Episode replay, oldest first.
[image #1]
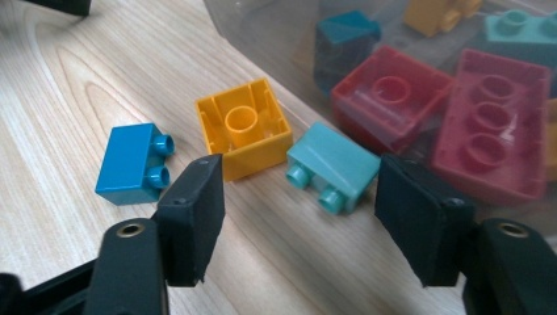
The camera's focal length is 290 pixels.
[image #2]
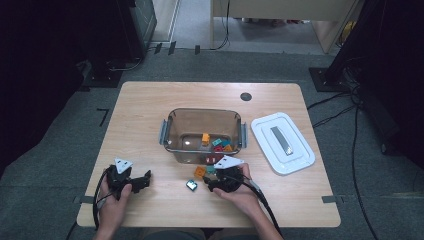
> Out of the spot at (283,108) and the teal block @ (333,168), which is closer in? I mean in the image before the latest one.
the teal block @ (333,168)
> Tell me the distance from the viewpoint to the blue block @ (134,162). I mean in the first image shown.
0.115m
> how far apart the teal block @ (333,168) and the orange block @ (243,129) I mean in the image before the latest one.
0.041m
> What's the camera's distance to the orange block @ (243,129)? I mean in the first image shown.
0.119m
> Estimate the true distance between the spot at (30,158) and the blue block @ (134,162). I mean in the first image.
0.071m
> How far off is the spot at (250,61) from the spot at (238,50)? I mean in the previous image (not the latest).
0.011m
